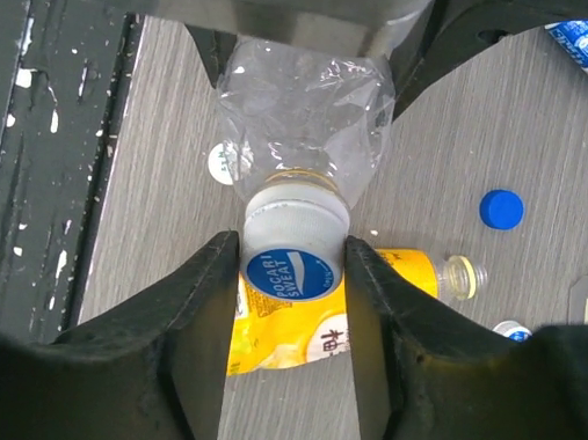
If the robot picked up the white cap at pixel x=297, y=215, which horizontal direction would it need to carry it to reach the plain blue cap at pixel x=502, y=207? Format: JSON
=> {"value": "right"}
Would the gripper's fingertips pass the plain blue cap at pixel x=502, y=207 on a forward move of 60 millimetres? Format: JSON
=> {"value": false}
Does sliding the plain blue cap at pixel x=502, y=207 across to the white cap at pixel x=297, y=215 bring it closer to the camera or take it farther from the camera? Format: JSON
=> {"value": "closer"}
